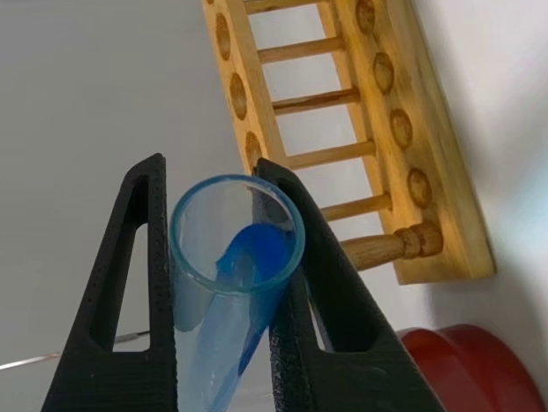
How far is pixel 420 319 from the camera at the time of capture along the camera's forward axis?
1.115ft

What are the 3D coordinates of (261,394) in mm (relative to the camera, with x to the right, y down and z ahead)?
(-11, 143, 439)

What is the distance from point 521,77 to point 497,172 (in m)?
0.04

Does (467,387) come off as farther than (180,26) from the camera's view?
No

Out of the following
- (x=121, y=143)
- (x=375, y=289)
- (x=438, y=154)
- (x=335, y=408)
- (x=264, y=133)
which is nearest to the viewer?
(x=335, y=408)

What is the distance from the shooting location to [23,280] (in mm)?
406

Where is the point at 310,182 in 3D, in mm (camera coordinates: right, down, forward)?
(25, -18, 444)

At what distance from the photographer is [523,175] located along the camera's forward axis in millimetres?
240

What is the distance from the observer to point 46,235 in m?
0.42

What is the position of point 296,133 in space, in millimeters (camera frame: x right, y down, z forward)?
(15, -55, 446)

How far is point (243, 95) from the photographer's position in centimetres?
27.4

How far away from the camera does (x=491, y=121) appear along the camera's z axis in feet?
0.82

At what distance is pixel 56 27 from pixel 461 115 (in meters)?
0.33

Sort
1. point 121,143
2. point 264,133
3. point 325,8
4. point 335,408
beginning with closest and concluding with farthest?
1. point 335,408
2. point 264,133
3. point 325,8
4. point 121,143

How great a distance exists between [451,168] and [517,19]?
6.9cm

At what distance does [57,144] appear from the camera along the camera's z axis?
0.43 m

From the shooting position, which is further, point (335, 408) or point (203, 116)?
point (203, 116)

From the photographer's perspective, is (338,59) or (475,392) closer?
(475,392)

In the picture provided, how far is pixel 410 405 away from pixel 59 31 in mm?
449

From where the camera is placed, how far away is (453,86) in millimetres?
266

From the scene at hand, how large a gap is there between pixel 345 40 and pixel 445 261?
4.90 inches

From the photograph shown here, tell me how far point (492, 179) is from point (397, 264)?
0.08 metres

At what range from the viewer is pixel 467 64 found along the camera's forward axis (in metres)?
0.25
